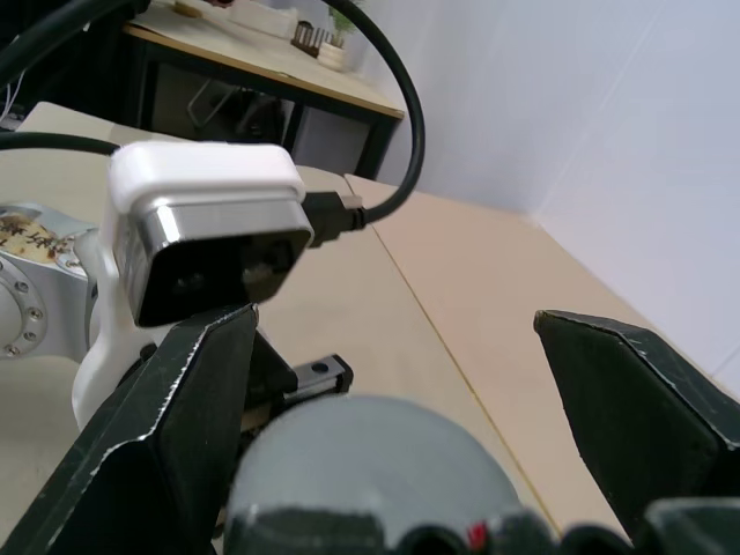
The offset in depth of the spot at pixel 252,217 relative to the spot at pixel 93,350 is -2.9 cm.
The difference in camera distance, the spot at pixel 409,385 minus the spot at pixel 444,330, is -7.8 cm.
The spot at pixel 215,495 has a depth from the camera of 7.2 cm.
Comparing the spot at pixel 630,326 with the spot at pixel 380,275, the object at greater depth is the spot at pixel 380,275.
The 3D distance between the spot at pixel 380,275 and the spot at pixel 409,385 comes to 15.0 cm.
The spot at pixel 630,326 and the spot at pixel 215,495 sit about 7.5 cm from each other.
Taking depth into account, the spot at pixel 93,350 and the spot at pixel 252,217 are 7.3 cm apart.
